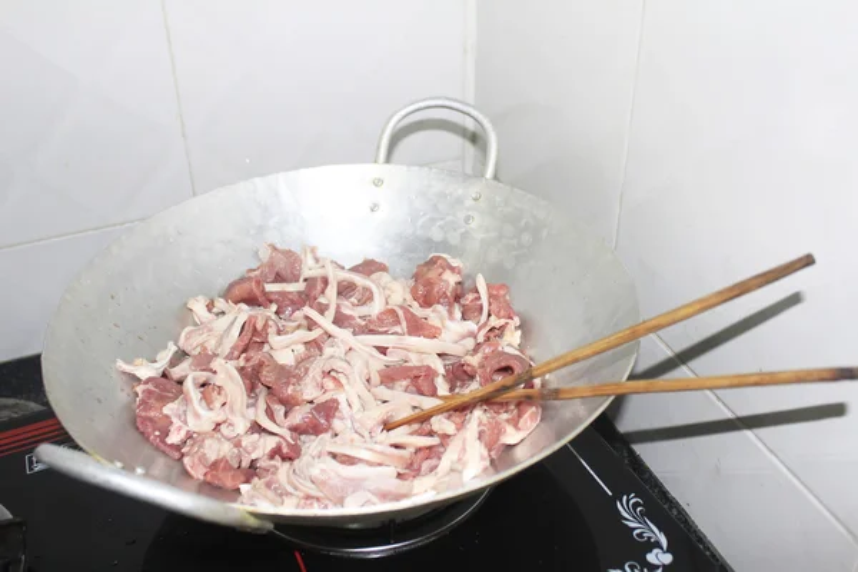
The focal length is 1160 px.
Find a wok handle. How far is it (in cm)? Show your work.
Location: (148, 489)
Edges: (36, 452), (270, 529)
Size in pixels = √((270 - 36)² + (529 - 452)²) = 246 px
Physical size ≈ 13.3 cm
Depth = focal length × physical size / size in pixels = 1160 × 13.3 / 246 = 62.7 cm
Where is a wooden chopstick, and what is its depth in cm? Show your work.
Location: (612, 341)
Edges: (385, 426), (814, 259)
Size in pixels = √((814 - 385)² + (426 - 259)²) = 460 px
Physical size ≈ 26.0 cm
Depth = focal length × physical size / size in pixels = 1160 × 26.0 / 460 = 65.6 cm
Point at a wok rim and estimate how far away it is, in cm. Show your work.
Location: (345, 511)
Edges: (45, 343), (624, 382)
Size in pixels = √((624 - 45)² + (382 - 343)²) = 580 px
Physical size ≈ 32.7 cm
Depth = focal length × physical size / size in pixels = 1160 × 32.7 / 580 = 65.4 cm
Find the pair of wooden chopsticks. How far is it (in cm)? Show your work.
Location: (629, 336)
Edges: (385, 426), (857, 371)
Size in pixels = √((857 - 385)² + (426 - 371)²) = 475 px
Physical size ≈ 26.8 cm
Depth = focal length × physical size / size in pixels = 1160 × 26.8 / 475 = 65.4 cm
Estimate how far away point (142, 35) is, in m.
0.92
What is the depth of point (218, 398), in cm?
79.9
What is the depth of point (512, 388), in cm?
72.1
